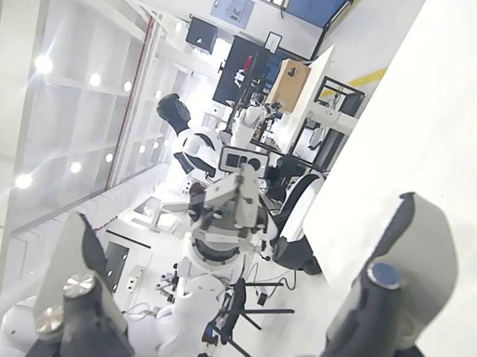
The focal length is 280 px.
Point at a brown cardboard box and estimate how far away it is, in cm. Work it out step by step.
Pixel: (292, 77)
Edges: (280, 103), (298, 61)
Apparent size = √((298 − 280)² + (103 − 61)²) = 46 px
Physical size ≈ 31.8 cm
Depth = focal length × physical size ÷ apparent size = 280 × 31.8 ÷ 46 = 193.6 cm
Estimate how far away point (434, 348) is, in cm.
23.9
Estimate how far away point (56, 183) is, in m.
4.35
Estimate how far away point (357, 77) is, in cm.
284.4
